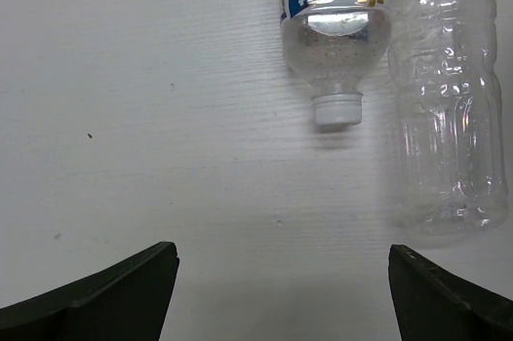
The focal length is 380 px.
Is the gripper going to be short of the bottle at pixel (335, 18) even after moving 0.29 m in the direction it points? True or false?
false
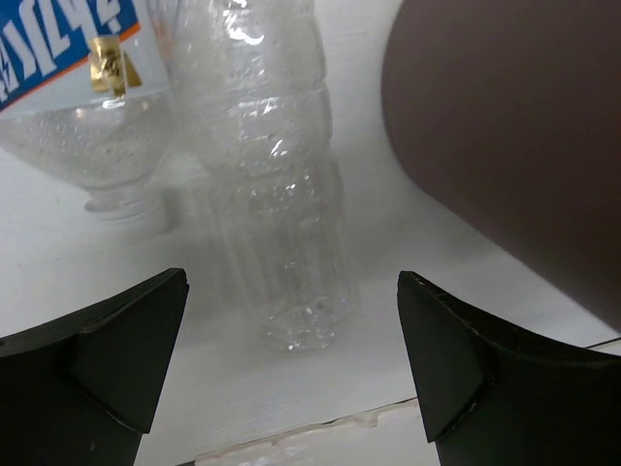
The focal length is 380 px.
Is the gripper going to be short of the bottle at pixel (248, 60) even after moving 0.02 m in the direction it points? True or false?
true
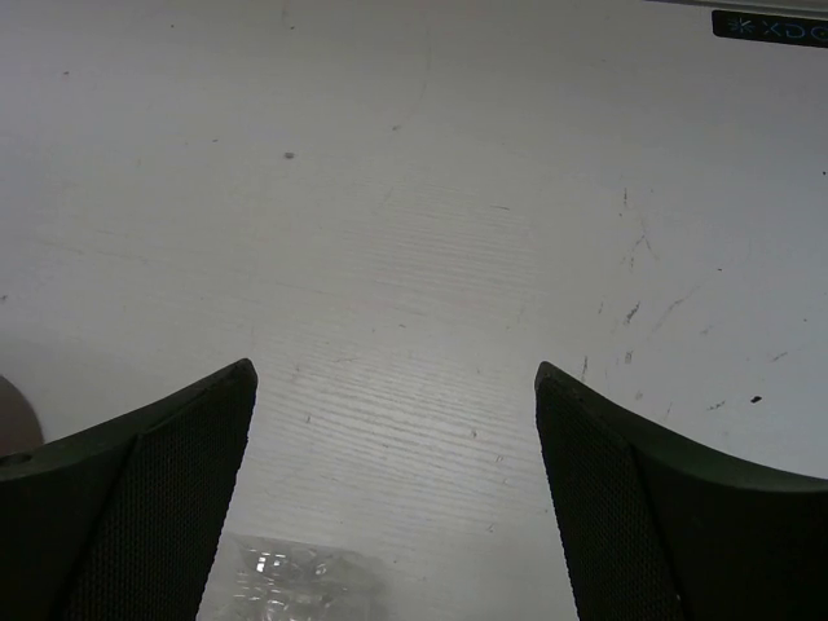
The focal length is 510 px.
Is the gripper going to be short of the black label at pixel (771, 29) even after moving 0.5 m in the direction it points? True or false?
false
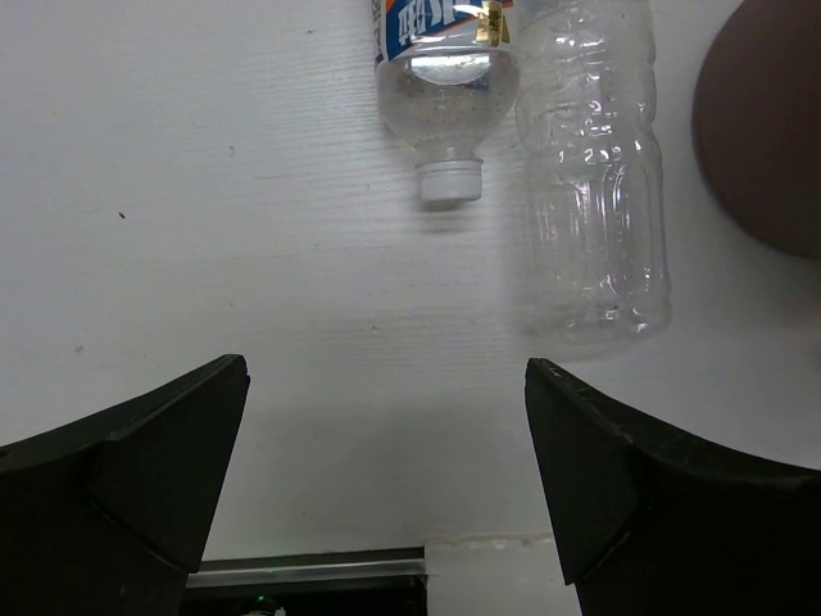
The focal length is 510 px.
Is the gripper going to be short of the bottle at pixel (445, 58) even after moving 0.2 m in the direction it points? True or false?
false
